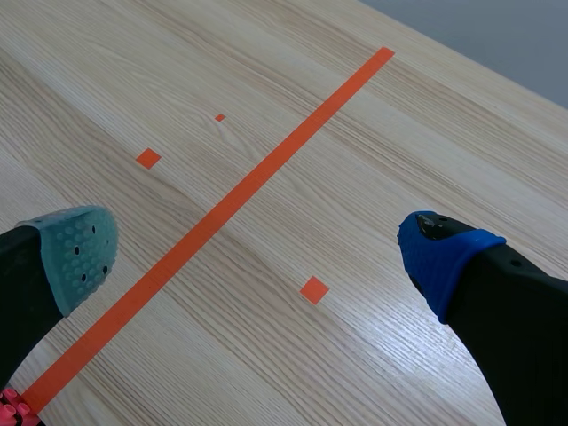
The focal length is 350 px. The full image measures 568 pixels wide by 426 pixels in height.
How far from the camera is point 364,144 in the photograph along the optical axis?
15.22 inches

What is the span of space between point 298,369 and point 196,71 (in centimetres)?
34.9

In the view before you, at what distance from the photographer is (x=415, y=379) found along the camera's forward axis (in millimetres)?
281

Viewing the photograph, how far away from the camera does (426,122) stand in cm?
40.8

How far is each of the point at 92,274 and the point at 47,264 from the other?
1.6 cm

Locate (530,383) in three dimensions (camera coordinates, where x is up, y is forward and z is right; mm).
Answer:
(-35, 69, 49)

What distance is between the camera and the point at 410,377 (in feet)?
0.924

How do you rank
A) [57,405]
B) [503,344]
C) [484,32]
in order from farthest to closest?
[484,32] > [57,405] > [503,344]

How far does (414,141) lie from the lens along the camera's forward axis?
0.393m

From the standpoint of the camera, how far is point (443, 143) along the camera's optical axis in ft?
1.299

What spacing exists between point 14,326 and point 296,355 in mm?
236

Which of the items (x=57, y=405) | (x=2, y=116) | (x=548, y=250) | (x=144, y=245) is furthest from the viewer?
(x=2, y=116)

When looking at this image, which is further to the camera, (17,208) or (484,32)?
(484,32)

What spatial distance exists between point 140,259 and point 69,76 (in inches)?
9.97

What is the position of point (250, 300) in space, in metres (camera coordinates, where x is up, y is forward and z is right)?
(-0.077, 0.301, -0.033)

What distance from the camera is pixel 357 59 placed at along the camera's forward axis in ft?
1.467

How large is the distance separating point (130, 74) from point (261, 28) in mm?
179

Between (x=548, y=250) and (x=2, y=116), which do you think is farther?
(x=2, y=116)

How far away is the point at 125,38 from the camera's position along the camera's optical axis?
1.426 ft

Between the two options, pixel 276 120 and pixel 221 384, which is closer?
pixel 221 384

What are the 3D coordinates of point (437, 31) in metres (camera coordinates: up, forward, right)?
(0.445, 0.849, 0.368)

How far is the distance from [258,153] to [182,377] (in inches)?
8.73

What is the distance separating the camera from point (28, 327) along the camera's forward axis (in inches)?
3.19
